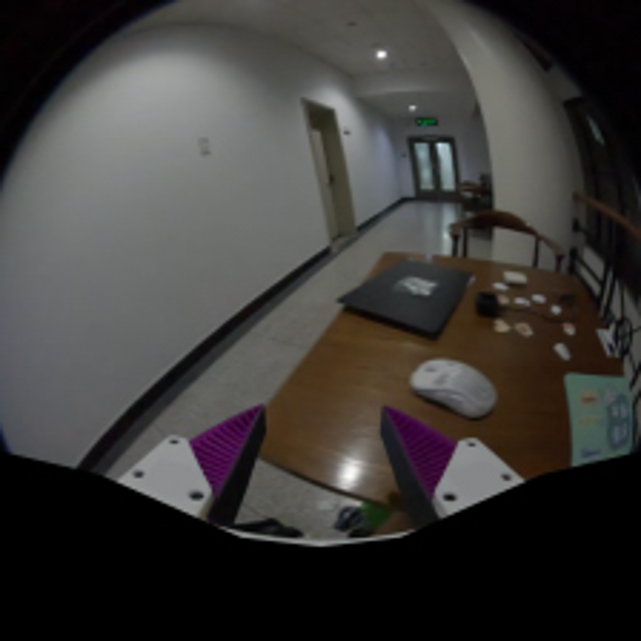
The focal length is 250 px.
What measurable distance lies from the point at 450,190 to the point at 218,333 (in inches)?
261.43

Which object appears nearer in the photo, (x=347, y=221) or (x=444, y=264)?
(x=444, y=264)

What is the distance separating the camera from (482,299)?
1.421ft

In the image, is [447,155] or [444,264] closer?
[444,264]

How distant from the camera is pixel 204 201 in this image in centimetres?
150.8

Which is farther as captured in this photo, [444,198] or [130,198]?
[444,198]

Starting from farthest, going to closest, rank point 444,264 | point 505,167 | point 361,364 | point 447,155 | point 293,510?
point 447,155 → point 505,167 → point 293,510 → point 444,264 → point 361,364

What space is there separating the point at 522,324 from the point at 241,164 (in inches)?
83.31

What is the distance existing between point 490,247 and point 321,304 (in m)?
2.729

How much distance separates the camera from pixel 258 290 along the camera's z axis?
219.4 cm

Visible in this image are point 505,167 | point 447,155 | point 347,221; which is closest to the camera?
point 505,167

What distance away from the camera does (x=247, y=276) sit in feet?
6.701

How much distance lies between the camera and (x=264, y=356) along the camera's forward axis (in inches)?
66.47

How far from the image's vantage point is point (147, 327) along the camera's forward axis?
1.312m

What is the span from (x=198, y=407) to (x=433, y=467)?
5.173 feet

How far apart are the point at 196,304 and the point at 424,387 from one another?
1.696 metres

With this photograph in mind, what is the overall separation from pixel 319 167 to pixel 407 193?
435.3 centimetres

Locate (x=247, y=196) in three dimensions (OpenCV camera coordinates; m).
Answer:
(-0.613, -1.032, 1.848)

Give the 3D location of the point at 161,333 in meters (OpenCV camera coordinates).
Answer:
(-1.052, 0.090, 1.412)

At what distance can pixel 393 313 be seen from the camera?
470mm

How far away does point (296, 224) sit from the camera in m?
2.494

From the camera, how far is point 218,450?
9.4 cm

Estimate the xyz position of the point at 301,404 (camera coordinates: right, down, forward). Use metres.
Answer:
(-0.027, 0.121, 0.342)
